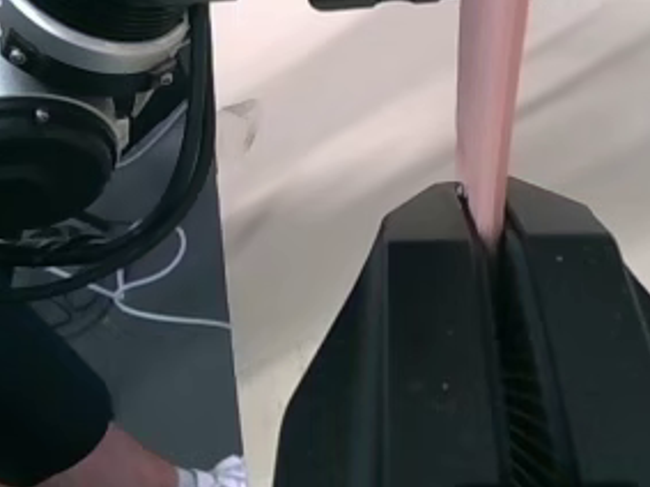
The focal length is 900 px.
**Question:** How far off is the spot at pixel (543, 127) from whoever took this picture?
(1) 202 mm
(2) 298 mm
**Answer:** (2) 298 mm

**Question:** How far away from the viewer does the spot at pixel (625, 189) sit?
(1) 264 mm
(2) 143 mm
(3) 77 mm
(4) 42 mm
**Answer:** (1) 264 mm

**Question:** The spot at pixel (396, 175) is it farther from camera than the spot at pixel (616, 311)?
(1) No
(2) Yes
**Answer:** (2) Yes

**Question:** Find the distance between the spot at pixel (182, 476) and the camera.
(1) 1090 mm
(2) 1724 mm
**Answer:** (1) 1090 mm

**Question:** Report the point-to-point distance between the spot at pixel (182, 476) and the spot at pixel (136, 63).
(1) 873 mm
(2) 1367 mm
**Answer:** (1) 873 mm

